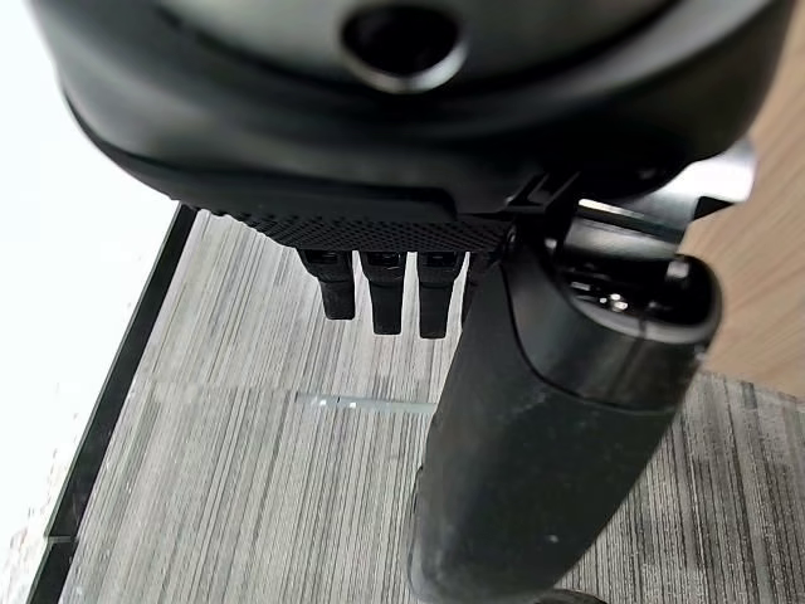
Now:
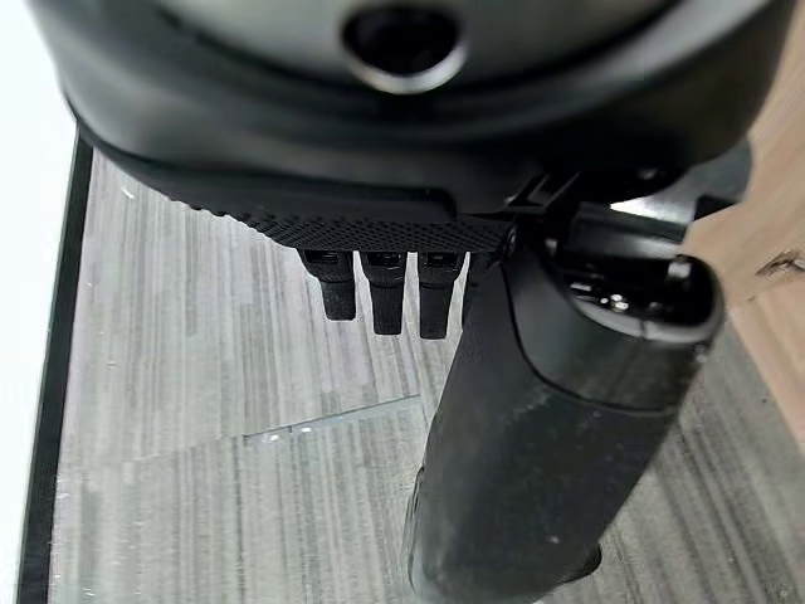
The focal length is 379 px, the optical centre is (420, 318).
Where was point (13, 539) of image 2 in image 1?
[80, 420]
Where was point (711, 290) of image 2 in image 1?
on the gripper
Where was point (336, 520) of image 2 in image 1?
[357, 501]
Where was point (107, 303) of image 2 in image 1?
[214, 238]
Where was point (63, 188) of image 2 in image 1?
hidden
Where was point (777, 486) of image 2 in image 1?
out of view
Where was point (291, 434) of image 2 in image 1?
[337, 405]
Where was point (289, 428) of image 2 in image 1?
[338, 398]
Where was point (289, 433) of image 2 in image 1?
[337, 403]
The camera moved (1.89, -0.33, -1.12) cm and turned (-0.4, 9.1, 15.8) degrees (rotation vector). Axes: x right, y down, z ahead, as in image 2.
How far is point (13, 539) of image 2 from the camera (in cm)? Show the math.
Match in image 1: (80, 420)
Lens distortion: too large to triangulate
Estimated depth: about 56.0 cm
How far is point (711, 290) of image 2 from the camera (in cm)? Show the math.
Match in image 1: it moves with the camera, so can't triangulate
Estimated depth: about 5.5 cm
